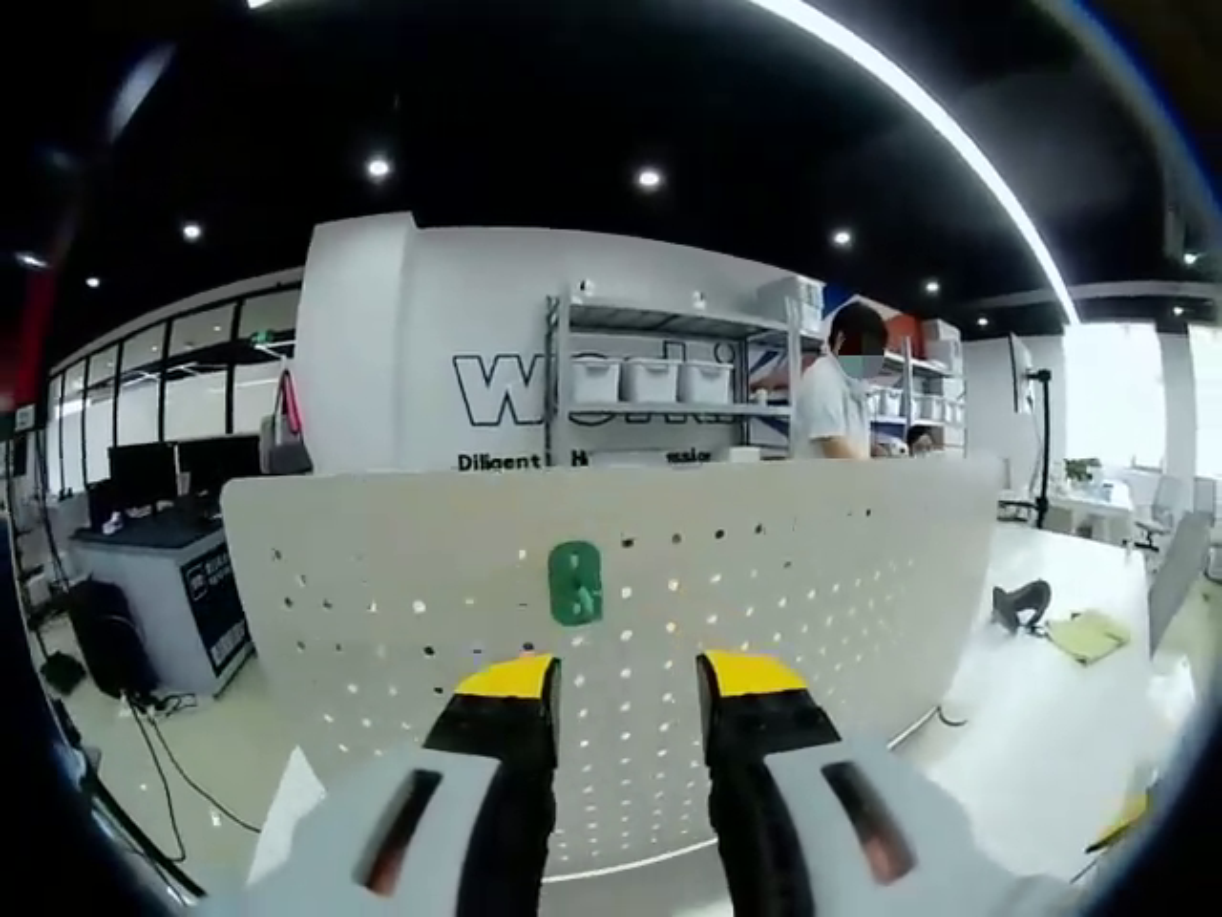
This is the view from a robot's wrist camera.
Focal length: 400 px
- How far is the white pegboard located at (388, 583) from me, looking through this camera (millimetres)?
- That's 163 millimetres.
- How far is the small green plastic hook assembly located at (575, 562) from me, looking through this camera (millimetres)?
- That's 188 millimetres.
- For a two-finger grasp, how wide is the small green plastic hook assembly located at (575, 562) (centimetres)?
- Just about 2.5 centimetres.
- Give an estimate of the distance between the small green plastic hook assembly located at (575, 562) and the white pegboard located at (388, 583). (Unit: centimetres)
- Somewhere around 9.2 centimetres.
